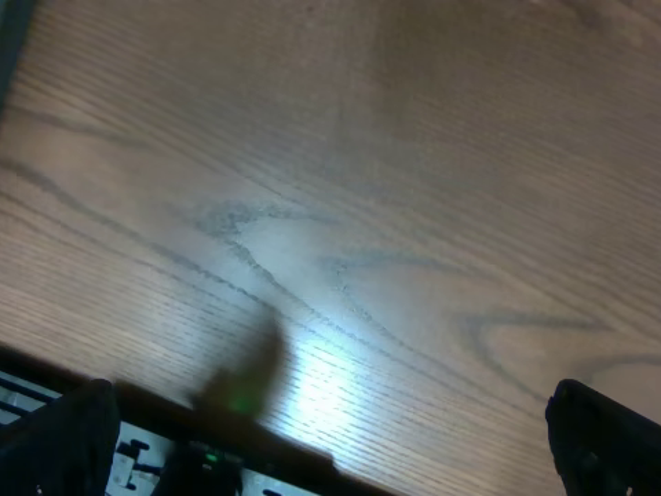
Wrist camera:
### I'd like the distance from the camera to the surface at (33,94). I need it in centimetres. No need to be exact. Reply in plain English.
The distance between the camera and the surface at (33,94) comes out to 32 cm.

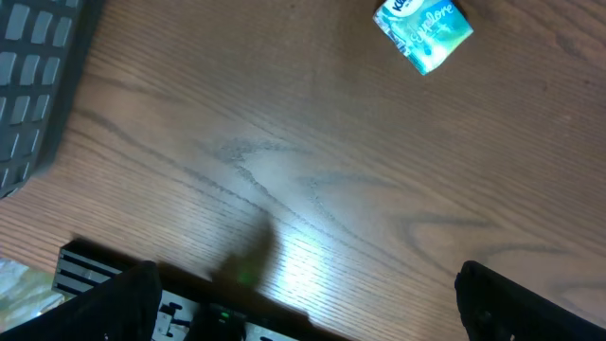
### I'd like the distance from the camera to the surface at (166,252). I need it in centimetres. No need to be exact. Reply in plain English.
The distance between the camera and the surface at (166,252) comes out to 37 cm.

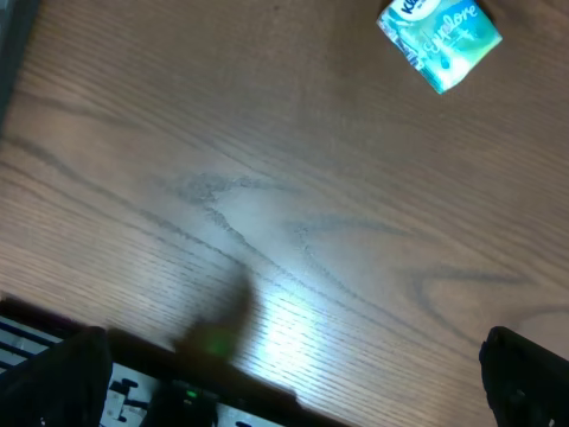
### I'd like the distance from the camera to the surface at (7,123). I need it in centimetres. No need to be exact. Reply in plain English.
The distance between the camera and the surface at (7,123) comes out to 34 cm.

